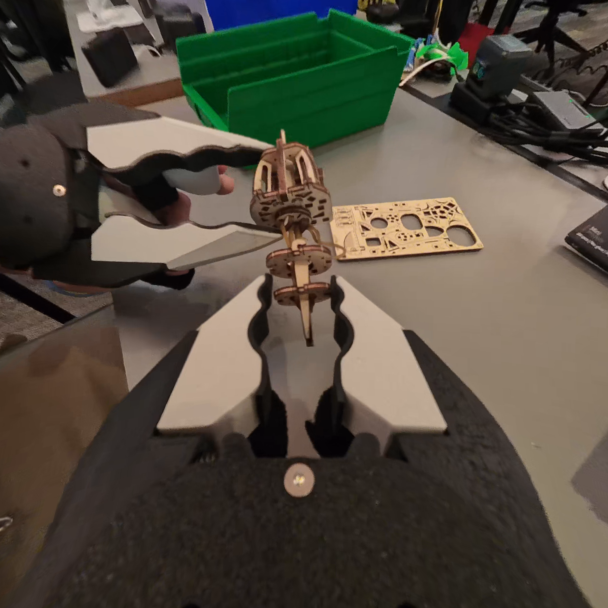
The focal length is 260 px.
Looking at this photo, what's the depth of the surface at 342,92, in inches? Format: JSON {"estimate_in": 14.0}
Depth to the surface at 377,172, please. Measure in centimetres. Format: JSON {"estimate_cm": 37.0}
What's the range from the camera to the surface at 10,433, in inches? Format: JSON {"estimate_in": 9.6}
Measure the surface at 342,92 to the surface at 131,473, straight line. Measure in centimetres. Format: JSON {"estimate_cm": 45.7}
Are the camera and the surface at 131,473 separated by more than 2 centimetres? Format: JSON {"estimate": true}
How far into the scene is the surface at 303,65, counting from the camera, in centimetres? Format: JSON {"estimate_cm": 48.1}
